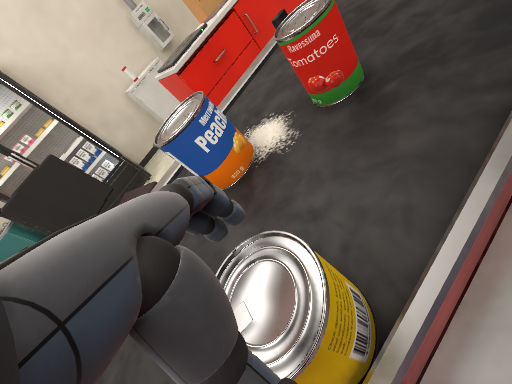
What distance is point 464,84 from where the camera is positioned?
0.23 meters

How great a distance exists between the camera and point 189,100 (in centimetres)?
37.5

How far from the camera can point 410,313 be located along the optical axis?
0.14m

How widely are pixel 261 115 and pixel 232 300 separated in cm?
36.6

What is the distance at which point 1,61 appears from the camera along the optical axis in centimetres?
276.6

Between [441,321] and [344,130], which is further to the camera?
[344,130]

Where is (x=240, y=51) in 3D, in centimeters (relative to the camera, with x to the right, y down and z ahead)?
(-11.9, -108.2, 187.0)

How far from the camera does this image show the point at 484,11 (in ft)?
0.86

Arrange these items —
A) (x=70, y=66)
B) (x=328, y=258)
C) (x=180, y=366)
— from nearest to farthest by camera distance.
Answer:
(x=180, y=366)
(x=328, y=258)
(x=70, y=66)

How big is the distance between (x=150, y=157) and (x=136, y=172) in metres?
0.77

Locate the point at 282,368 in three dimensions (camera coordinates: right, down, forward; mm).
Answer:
(13, 84, 116)

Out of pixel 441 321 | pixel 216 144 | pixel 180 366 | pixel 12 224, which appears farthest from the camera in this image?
pixel 12 224

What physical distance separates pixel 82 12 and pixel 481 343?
4376mm

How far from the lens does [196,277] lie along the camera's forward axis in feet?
0.23

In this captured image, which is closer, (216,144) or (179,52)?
(216,144)

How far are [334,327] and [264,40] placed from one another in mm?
2246

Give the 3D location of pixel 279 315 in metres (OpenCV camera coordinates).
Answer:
(0.013, 0.067, 0.132)

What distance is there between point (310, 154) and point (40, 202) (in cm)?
163.5

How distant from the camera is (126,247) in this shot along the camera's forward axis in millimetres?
61

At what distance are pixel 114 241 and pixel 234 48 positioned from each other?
209.3 cm

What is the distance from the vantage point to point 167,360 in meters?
0.07

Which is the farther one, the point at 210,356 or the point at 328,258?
the point at 328,258

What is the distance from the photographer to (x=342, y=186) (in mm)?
253
